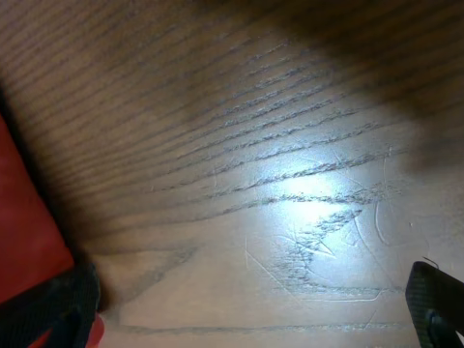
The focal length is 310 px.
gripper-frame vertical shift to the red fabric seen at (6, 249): 1 inch down
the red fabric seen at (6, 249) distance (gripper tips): 5 inches
